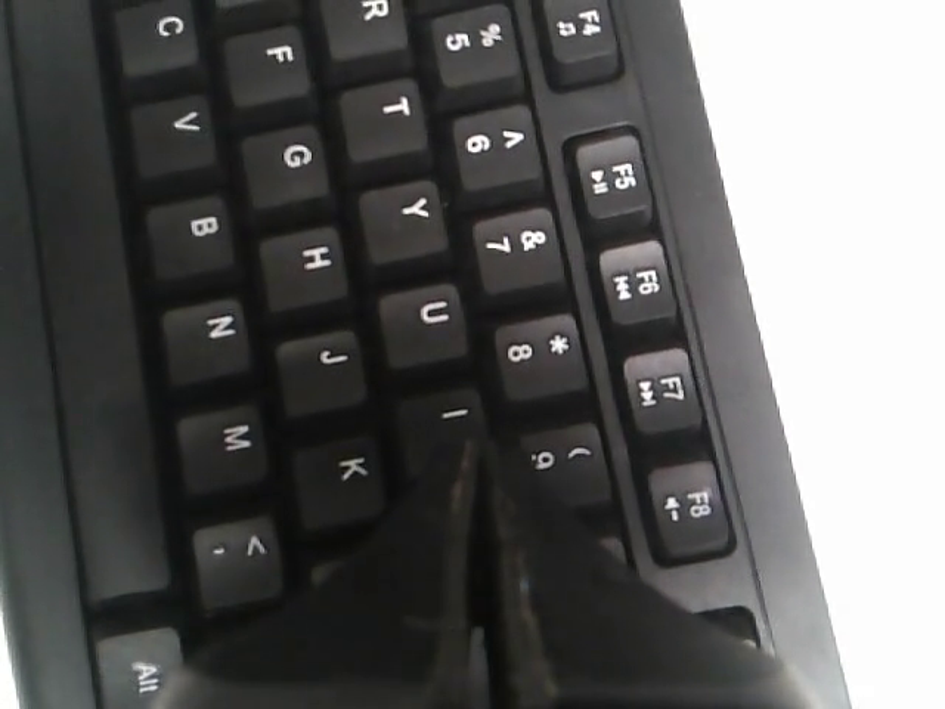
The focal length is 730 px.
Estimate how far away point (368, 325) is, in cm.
12.8
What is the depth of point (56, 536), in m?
0.129
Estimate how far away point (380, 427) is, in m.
0.125
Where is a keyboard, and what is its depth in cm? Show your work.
Position in the image: (352, 235)
Edges: (36, 354), (759, 351)
Size in the image = √((759 − 36)² + (354 − 351)²) = 723 px
True size ≈ 12.9 cm
Distance = focal length × true size ÷ size in the image = 730 × 12.9 ÷ 723 = 13.0 cm
